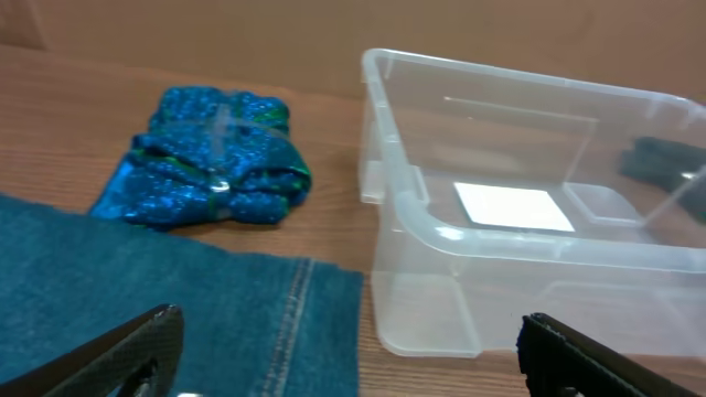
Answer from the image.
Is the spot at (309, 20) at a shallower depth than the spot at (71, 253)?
No.
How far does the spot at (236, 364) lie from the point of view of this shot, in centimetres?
21.8
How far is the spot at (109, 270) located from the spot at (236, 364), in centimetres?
11.7
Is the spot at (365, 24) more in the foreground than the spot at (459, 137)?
No.
